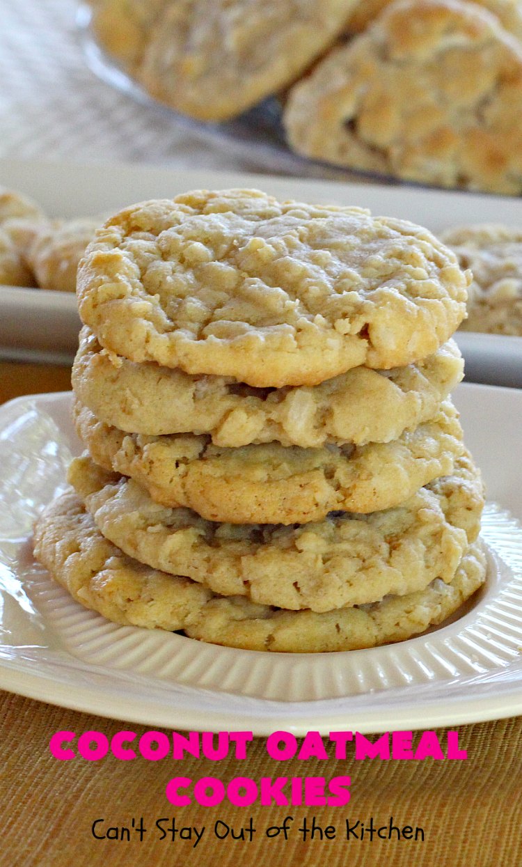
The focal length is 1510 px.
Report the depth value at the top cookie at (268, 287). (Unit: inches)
roughly 10.5 inches
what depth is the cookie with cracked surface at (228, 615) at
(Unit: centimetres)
roughly 27.0 centimetres
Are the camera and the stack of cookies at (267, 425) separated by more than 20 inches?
no
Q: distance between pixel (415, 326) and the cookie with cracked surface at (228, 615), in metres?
roughly 0.061 metres
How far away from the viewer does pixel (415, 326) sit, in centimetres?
roughly 26.1 centimetres
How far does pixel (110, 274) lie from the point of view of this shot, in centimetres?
roughly 27.0 centimetres
